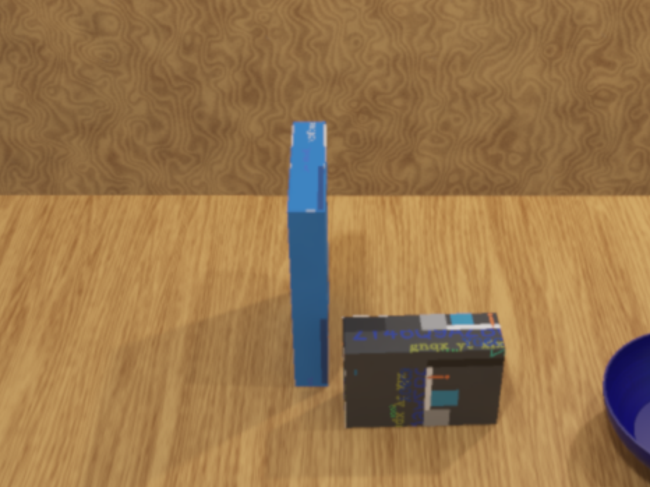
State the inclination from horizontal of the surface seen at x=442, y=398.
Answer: 90°
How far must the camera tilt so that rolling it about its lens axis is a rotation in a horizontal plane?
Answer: 53°
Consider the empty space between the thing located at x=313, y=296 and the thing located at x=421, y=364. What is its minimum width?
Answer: 9mm
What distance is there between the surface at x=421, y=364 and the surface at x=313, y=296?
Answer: 69mm
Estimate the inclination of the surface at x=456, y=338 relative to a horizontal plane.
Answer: 0°
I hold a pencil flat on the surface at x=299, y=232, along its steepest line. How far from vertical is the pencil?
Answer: 0°
